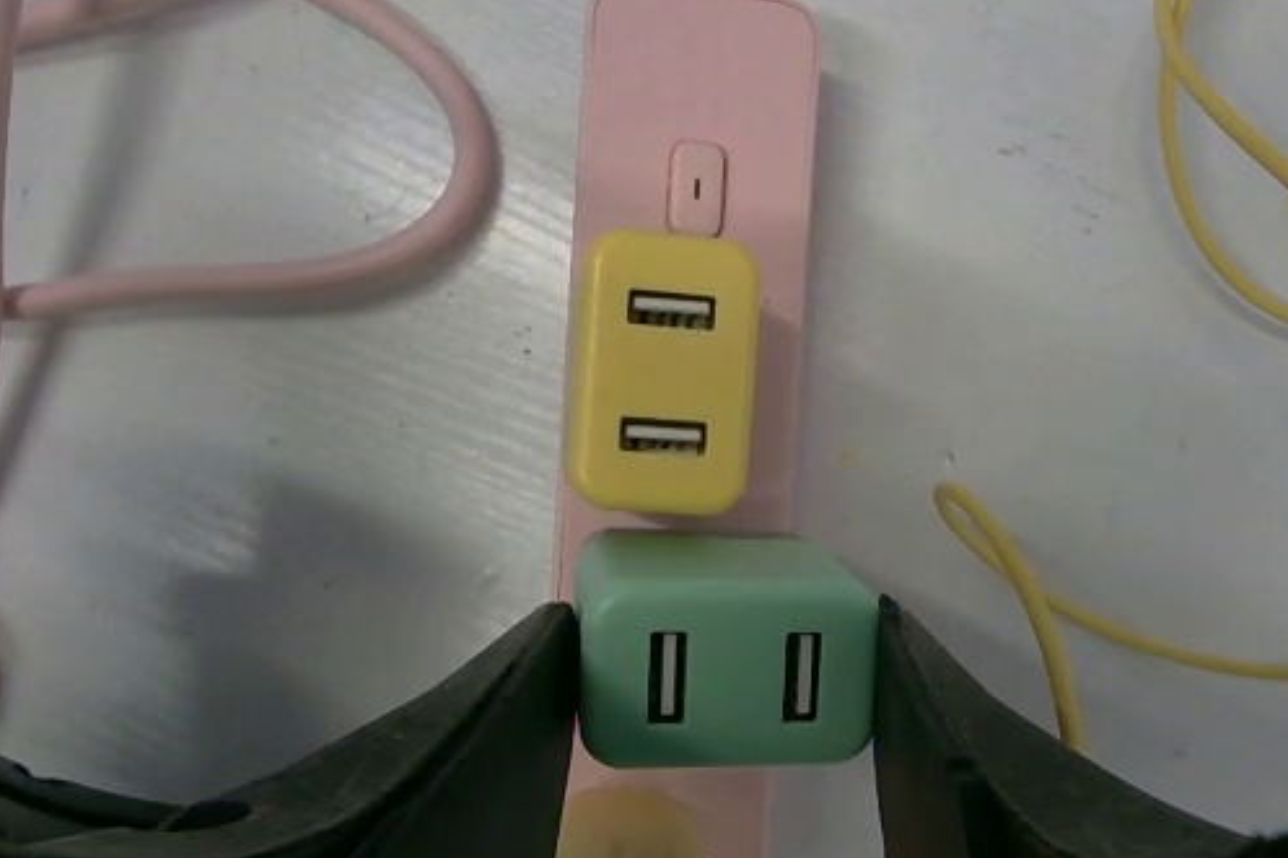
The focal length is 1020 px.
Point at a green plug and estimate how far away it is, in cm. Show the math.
Pixel: (726, 592)
Edge pixels: (581, 648), (874, 648)
Apparent size = 874 - 581 = 293 px
Actual size ~ 3.8 cm
Depth = focal length * actual size / apparent size = 1020 * 3.8 / 293 = 13.2 cm
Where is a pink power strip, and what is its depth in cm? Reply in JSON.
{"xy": [706, 45], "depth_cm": 18.2}
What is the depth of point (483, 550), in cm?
22.2
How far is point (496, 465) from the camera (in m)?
0.221
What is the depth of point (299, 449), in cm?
22.2
